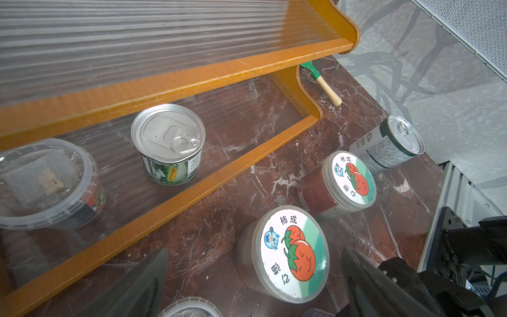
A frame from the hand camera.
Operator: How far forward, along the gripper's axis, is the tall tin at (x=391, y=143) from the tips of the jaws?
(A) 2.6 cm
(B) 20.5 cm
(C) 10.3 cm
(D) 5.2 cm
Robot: (B) 20.5 cm
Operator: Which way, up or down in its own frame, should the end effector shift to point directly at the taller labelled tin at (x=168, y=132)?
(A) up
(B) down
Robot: (A) up
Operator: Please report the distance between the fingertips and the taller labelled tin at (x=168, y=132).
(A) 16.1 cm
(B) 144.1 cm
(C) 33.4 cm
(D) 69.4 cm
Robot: (A) 16.1 cm
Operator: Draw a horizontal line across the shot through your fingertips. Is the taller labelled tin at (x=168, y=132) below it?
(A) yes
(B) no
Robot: (B) no
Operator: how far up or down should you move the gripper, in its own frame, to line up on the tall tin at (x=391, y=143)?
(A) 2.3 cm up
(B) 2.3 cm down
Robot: (B) 2.3 cm down
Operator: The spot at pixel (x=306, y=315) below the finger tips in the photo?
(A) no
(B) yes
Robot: (B) yes
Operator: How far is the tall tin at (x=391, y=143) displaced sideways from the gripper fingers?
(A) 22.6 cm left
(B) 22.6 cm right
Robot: (B) 22.6 cm right
